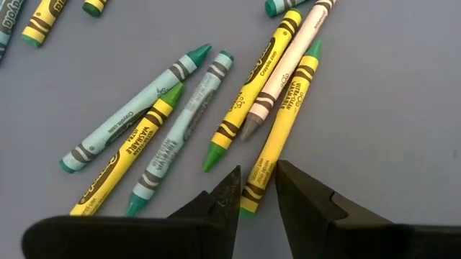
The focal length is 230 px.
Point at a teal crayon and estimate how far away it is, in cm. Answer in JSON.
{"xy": [135, 108], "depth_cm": 10.5}
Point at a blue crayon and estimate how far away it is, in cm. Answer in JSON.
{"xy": [186, 121], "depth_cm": 10.4}
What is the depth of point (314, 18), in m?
0.106
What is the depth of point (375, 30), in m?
0.111
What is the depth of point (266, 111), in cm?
10.2
